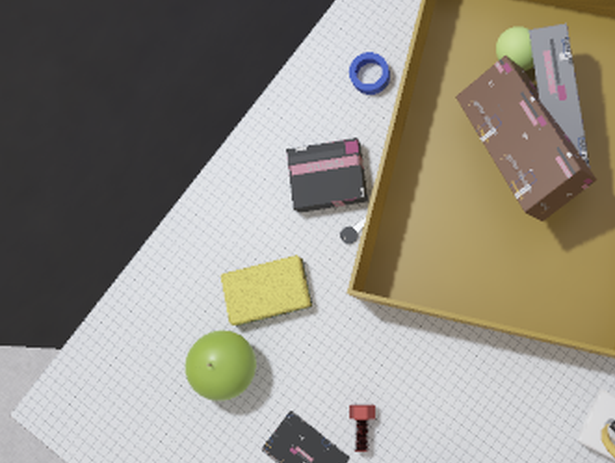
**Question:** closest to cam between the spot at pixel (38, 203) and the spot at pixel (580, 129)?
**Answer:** the spot at pixel (580, 129)

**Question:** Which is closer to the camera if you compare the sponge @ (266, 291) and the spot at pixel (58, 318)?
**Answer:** the sponge @ (266, 291)

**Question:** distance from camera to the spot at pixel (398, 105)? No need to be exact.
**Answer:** approximately 1040 mm

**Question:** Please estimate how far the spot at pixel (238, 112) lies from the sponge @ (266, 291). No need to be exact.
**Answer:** approximately 535 mm

